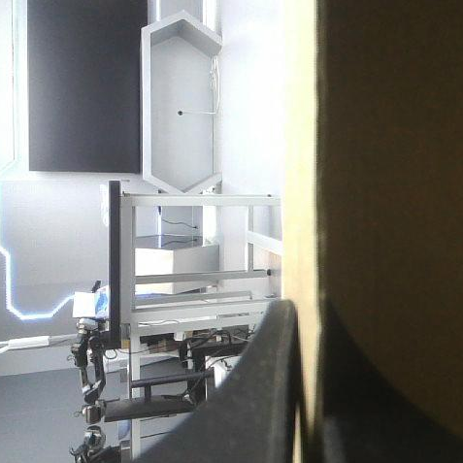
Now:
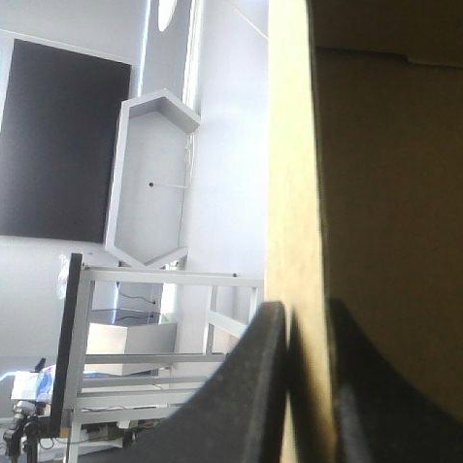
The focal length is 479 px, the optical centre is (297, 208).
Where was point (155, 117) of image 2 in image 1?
[177, 43]
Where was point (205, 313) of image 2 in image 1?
[244, 233]
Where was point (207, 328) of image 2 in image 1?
[247, 247]
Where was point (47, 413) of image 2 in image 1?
[107, 328]
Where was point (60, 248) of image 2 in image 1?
[101, 181]
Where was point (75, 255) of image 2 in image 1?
[112, 182]
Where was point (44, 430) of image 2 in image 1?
[106, 343]
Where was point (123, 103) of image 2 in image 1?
[143, 29]
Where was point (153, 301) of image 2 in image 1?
[195, 226]
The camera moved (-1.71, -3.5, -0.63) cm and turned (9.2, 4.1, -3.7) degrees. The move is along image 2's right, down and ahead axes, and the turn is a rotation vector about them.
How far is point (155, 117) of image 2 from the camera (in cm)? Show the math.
Same point in image 1: (177, 43)
Lens distortion: small
Without the rotation = (177, 43) rotated by (-9.2, -4.1, 3.7) degrees = (154, 115)
Parallax in y = 115 - 117 = -2 px, too small to triangulate
Depth ≈ 545.1 cm
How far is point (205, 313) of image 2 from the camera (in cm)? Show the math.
Same point in image 1: (244, 233)
Lens distortion: small
Without the rotation = (244, 233) rotated by (-9.2, -4.1, 3.7) degrees = (203, 307)
Parallax in y = 307 - 313 = -6 px, too small to triangulate
Depth ≈ 376.5 cm
